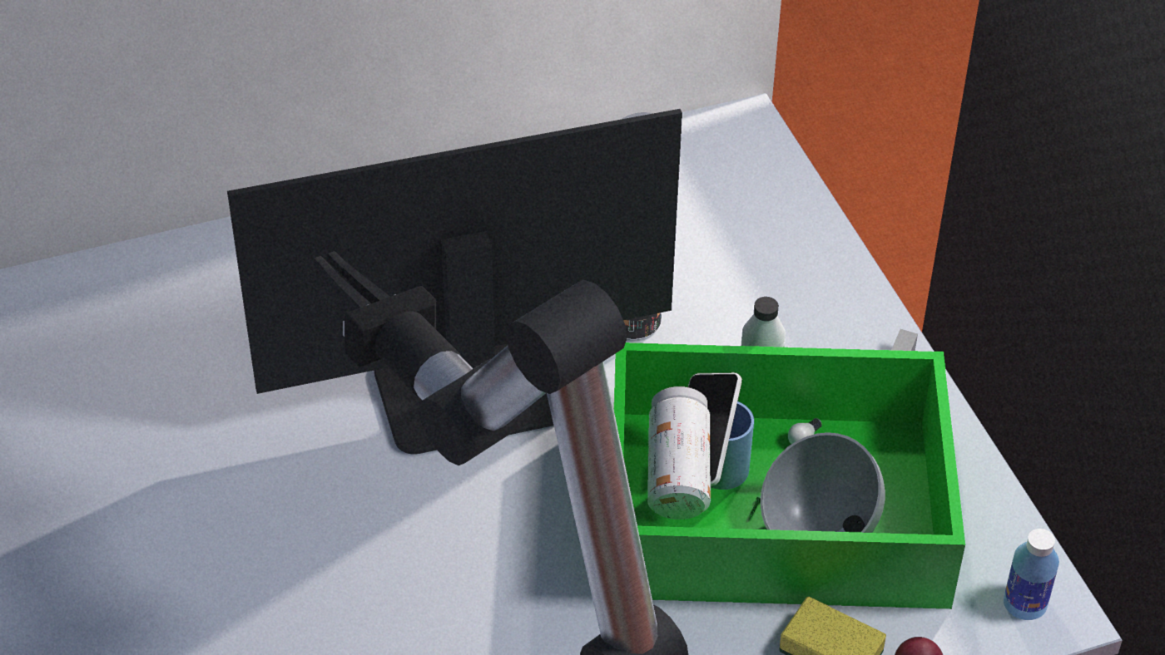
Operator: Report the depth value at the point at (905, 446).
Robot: 272 centimeters
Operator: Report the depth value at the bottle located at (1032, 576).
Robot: 248 centimeters
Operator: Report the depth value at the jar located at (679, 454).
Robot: 251 centimeters
